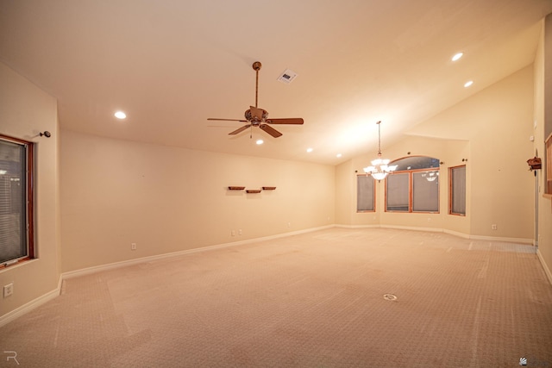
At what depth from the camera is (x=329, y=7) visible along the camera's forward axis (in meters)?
2.61

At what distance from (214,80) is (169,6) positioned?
1.18 meters

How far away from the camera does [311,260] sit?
506 cm

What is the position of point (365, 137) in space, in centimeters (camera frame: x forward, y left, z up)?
(752, -292, 152)

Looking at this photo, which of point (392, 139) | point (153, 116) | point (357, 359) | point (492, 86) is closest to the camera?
point (357, 359)

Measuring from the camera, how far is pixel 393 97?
520cm

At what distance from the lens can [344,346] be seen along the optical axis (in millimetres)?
2176

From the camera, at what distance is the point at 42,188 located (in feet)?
10.2

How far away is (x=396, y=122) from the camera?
270 inches

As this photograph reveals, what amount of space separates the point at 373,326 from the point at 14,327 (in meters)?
3.95

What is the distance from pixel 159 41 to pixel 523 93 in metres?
8.73

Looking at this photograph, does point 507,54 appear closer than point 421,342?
No

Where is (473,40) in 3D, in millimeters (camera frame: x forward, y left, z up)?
(3998, -3439, 2502)

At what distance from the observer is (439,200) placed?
27.8 feet

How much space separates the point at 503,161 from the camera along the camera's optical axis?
648 cm

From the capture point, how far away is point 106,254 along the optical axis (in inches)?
177

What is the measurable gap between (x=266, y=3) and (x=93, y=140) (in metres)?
4.07

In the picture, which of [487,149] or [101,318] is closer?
[101,318]

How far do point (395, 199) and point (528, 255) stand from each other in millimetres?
4671

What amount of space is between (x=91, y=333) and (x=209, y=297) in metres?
1.29

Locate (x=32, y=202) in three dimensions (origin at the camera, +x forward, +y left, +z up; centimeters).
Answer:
(304, 321, -24)

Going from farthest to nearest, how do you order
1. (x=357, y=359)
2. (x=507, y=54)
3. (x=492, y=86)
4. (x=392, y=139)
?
(x=392, y=139) → (x=492, y=86) → (x=507, y=54) → (x=357, y=359)

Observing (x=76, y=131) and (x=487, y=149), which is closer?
(x=76, y=131)
